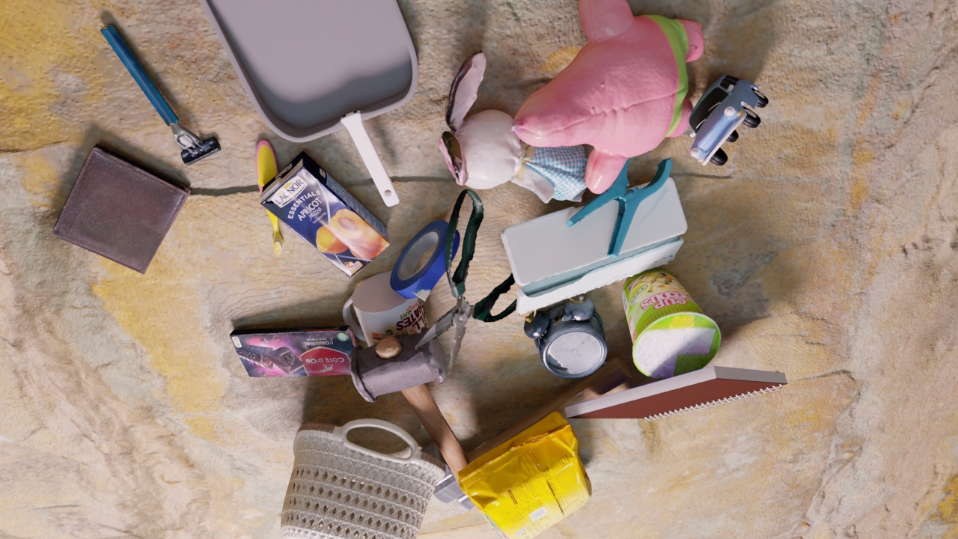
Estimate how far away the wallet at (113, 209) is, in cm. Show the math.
Edges: (71, 187), (166, 234)
True size ≈ 10.9 cm
Size in the image = √((166 − 71)² + (234 − 187)²) = 106 px
Focal length ≈ 690 px
Depth = focal length × true size ÷ size in the image = 690 × 10.9 ÷ 106 = 71.0 cm
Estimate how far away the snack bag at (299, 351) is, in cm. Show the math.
Edges: (235, 349), (355, 345)
True size ≈ 14.5 cm
Size in the image = √((355 − 235)² + (349 − 345)²) = 120 px
Depth = focal length × true size ÷ size in the image = 690 × 14.5 ÷ 120 = 83.4 cm
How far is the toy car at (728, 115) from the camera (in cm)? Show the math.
Edges: (754, 84), (691, 155)
True size ≈ 8.9 cm
Size in the image = √((754 − 691)² + (155 − 84)²) = 95 px
Depth = focal length × true size ÷ size in the image = 690 × 8.9 ÷ 95 = 64.6 cm
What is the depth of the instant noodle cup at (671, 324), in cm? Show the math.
Edges: (663, 269), (663, 379)
True size ≈ 12.8 cm
Size in the image = 379 − 269 = 110 px
Depth = focal length × true size ÷ size in the image = 690 × 12.8 ÷ 110 = 80.3 cm
